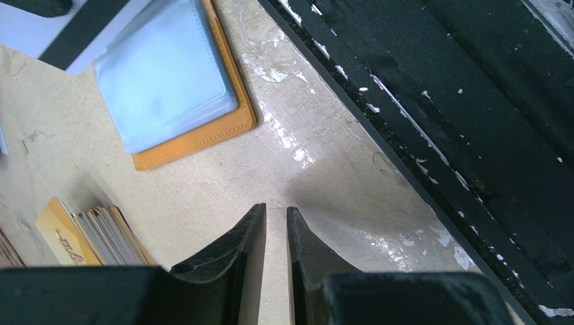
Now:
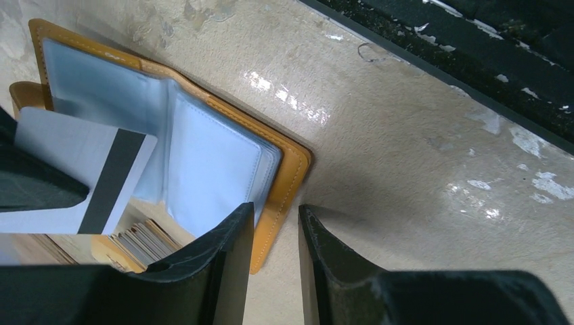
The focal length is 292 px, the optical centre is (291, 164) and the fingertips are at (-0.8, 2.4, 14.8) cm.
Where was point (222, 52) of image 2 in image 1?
[259, 103]
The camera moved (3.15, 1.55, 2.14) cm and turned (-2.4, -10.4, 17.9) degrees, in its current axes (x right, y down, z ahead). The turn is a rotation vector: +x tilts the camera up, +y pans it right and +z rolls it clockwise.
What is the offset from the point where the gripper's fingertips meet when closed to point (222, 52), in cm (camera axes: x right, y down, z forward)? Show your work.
Same point in image 1: (259, 103)
Lens distortion: small
Corrected for the turn = (259, 103) rotated by (2.4, 10.4, -17.9) degrees = (292, 96)
Disparity in x = 292 - 222 = 70 px
Pixels from centre = 292 - 291 = 1 px
Depth = (focal length * move right - pixels from centre * move ahead) / disparity = (292 * 3.15 - 1 * 2.14) / 70 = (919.8 - 2.14) / 70 = 917.66 / 70 = 13.1 cm
Right of the camera = (x - centre x) * depth / focal length = (222 - 291) * 13.1 / 292 = -3.1 cm
Down from the camera = (y - centre y) * depth / focal length = (52 - 164) * 13.1 / 292 = -5.0 cm
From the fingertips = (right, down, depth) - fingertips = (-3.1, -5.0, 13.1) - (-0.8, 2.4, 14.8) = (-2.3, -7.4, -1.7) cm
Between the fingers? no
